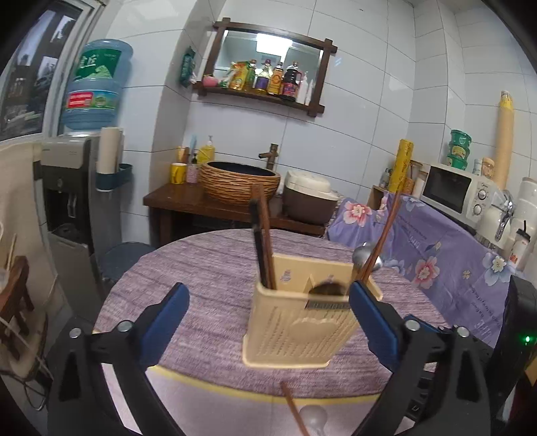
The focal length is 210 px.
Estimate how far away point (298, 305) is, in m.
0.186
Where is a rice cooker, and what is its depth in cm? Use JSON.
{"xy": [309, 198], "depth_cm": 78.1}
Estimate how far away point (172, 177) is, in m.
0.993
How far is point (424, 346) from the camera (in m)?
0.049
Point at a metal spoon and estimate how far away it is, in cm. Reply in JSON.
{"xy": [366, 257], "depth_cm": 24.7}
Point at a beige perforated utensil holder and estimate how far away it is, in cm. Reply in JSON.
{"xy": [295, 322], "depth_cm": 19.7}
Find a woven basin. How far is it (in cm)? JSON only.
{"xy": [240, 181], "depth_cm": 79.0}
